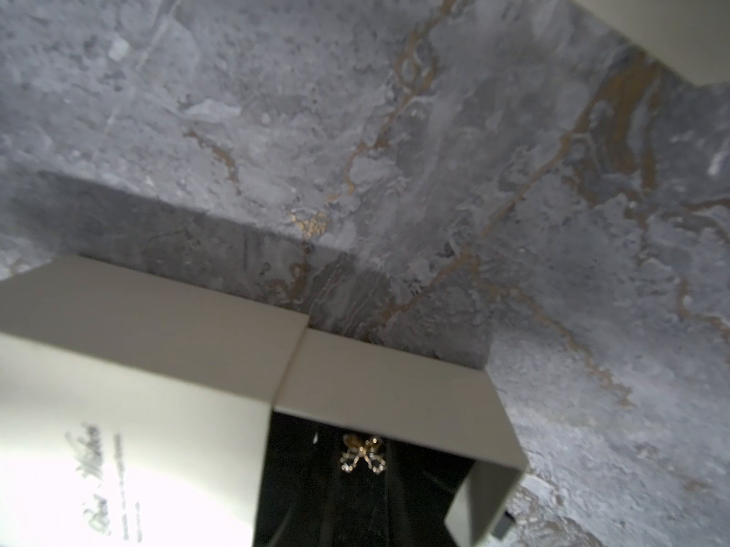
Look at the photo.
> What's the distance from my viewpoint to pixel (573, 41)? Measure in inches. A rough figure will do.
~3 inches
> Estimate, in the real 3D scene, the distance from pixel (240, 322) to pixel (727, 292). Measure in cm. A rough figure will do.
~14 centimeters
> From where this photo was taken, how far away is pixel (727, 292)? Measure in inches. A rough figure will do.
~3 inches
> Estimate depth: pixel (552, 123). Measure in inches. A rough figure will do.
~3 inches
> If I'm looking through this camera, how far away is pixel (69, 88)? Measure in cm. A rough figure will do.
~8 centimeters
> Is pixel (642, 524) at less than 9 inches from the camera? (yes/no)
yes
